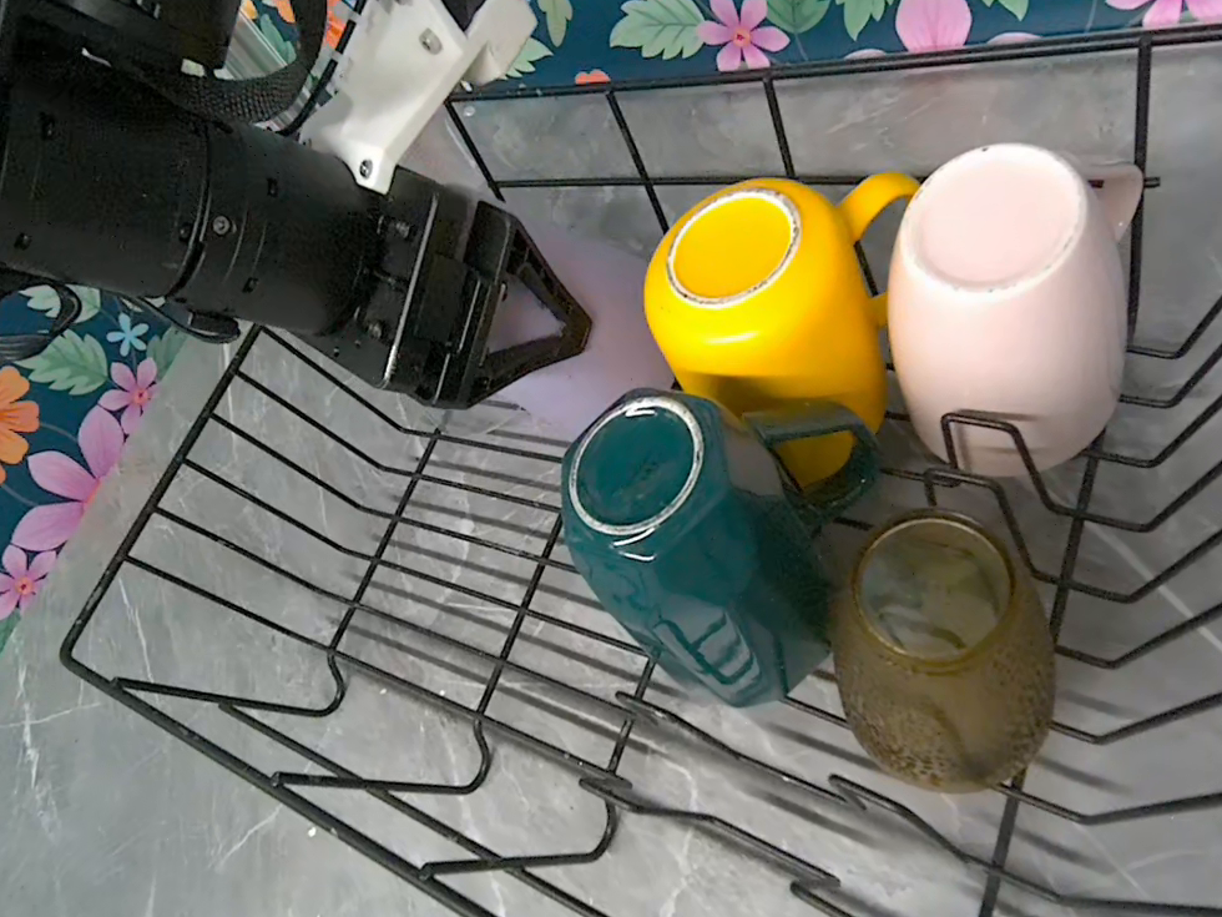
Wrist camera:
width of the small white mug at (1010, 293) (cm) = 7.9
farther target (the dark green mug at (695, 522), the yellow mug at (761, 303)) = yellow mug
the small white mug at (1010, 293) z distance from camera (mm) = 249
